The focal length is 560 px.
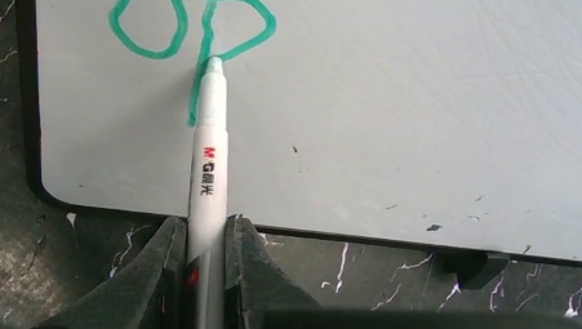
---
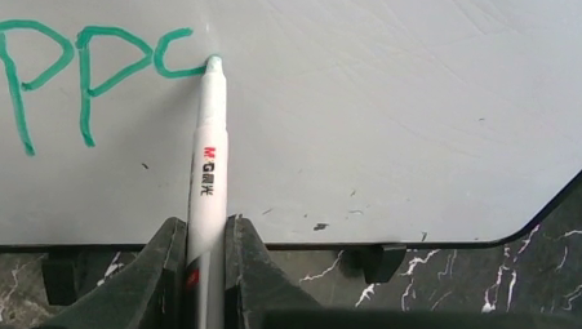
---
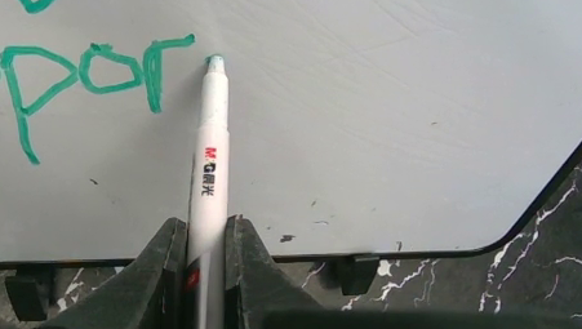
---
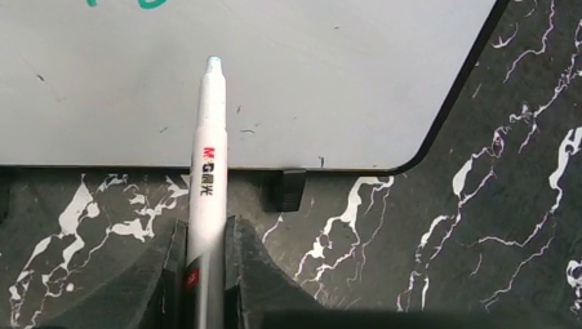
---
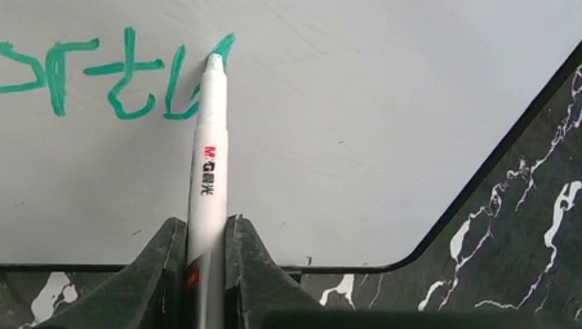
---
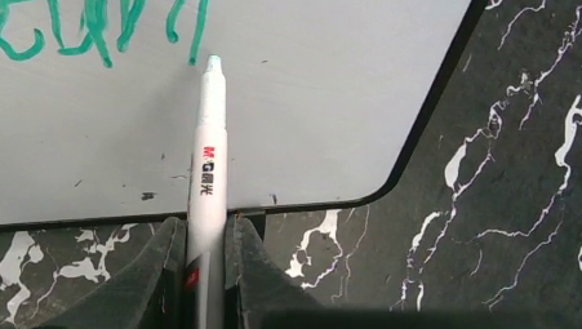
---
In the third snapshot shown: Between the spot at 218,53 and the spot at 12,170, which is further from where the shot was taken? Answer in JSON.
{"value": "spot at 12,170"}

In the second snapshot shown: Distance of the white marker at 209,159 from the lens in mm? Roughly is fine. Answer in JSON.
{"value_mm": 146}

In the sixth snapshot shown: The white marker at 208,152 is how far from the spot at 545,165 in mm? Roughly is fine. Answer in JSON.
{"value_mm": 261}

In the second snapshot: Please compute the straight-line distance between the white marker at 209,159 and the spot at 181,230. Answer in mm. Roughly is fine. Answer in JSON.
{"value_mm": 22}

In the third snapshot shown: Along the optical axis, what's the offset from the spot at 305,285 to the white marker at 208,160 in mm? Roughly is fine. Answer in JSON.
{"value_mm": -155}

